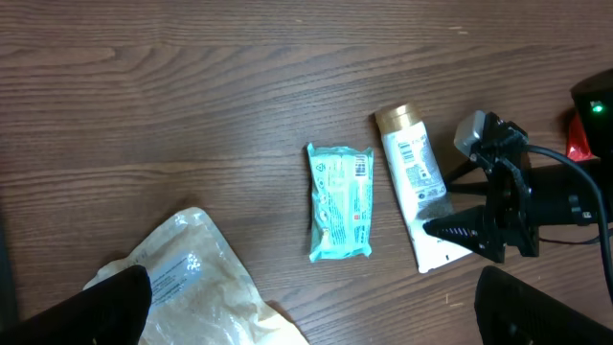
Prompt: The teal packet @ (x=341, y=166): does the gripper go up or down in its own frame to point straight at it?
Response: down

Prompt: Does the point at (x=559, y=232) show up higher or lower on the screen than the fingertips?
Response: higher

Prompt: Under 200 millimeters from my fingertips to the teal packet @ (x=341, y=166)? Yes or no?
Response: no

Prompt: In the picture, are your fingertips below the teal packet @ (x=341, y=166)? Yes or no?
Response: yes

